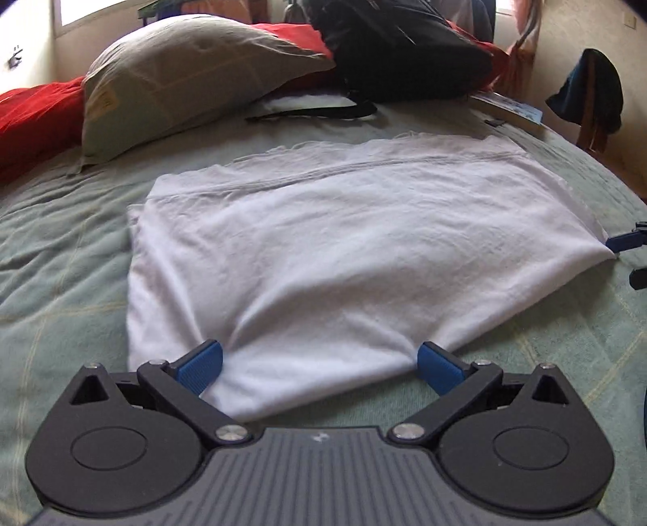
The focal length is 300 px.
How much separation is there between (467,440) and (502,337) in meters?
0.125

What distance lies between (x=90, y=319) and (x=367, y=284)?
182 mm

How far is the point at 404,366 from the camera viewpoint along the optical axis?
5.60 inches

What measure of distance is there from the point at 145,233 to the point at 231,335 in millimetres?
123

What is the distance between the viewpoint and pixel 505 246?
20.7 cm

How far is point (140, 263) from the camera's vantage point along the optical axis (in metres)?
0.181

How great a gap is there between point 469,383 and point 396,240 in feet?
0.450

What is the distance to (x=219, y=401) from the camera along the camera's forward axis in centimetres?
12.5

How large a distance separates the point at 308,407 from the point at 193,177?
0.826 ft

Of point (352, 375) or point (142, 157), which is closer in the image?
point (352, 375)

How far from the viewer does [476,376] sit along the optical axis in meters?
0.081

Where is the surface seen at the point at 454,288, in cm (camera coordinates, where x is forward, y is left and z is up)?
(17.7, -8.5, -1.0)

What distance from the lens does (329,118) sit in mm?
409

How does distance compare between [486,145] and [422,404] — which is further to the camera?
[486,145]

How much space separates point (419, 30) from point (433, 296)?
50.8cm

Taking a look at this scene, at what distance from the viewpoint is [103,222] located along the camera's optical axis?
0.232m

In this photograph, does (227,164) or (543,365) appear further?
(227,164)

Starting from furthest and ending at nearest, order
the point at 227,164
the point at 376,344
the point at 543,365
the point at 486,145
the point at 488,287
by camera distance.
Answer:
the point at 486,145 > the point at 227,164 > the point at 488,287 > the point at 376,344 > the point at 543,365

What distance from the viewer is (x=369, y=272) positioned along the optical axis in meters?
0.183

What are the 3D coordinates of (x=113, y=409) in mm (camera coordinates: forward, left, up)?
(58, 53, -35)

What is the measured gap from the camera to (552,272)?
0.191 meters

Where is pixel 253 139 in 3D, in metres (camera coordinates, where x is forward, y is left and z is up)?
(0.353, 0.086, 0.171)

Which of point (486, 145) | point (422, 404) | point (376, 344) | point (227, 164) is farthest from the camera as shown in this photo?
point (486, 145)
